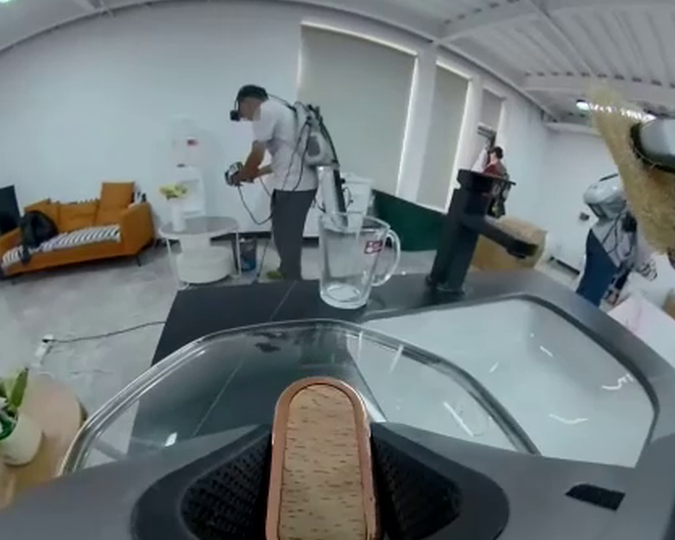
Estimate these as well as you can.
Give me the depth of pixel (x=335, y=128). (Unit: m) 2.726 meters
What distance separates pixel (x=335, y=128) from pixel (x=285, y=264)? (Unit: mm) 1966 millimeters
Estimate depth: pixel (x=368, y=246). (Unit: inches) 10.0 inches
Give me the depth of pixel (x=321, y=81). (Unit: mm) 2441 millimeters
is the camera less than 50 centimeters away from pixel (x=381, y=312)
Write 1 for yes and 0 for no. 1
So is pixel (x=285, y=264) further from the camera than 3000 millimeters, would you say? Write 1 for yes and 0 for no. 0
